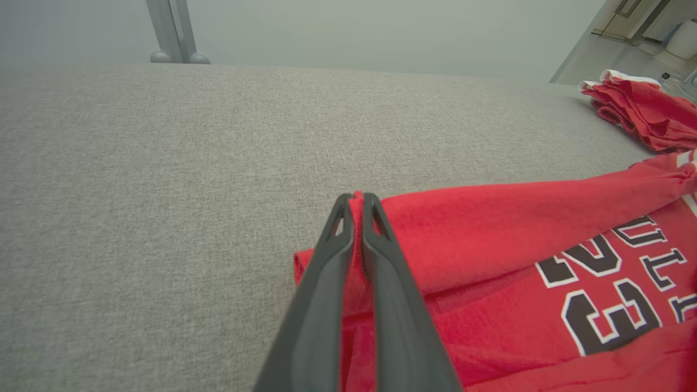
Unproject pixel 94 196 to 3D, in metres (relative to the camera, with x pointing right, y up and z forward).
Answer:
(-0.140, -0.006, 0.141)

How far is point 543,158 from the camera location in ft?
0.776

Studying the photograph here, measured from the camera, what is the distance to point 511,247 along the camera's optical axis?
0.443 ft

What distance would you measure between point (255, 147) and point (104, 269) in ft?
0.346

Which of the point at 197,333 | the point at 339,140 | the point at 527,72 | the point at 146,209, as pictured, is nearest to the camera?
the point at 197,333

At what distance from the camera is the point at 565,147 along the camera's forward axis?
0.260m

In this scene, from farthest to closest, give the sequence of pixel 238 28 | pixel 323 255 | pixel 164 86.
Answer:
pixel 238 28 → pixel 164 86 → pixel 323 255

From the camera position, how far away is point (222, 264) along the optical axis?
0.129 meters

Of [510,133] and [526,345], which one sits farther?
[510,133]

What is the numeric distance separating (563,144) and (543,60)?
1.931ft

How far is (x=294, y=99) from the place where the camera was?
23.9 cm

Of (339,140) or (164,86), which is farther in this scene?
(164,86)

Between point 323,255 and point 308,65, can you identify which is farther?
point 308,65

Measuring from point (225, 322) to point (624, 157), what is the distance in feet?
1.318

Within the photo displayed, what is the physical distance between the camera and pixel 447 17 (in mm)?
557

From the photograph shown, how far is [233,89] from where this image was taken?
0.783 feet

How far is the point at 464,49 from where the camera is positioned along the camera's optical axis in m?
0.619

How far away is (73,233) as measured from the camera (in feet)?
0.414

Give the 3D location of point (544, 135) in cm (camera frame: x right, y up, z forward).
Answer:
(20.6, 5.3, 27.0)

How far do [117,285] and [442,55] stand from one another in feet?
2.297

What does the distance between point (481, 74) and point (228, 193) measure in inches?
28.83

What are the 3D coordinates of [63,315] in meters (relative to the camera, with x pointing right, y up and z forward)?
(-0.120, -0.055, 0.104)

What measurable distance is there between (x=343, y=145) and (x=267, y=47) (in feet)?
1.454
